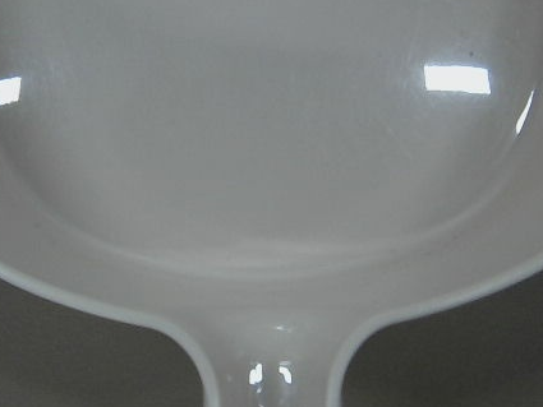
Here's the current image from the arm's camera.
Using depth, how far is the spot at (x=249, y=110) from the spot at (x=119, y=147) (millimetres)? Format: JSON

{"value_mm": 45}

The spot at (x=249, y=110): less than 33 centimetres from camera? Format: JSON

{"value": true}

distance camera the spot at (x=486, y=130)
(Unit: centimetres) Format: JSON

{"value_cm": 20}

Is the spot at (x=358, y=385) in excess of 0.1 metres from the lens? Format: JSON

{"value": true}

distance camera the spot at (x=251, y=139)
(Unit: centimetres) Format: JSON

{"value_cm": 20}

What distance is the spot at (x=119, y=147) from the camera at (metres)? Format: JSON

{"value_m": 0.20}

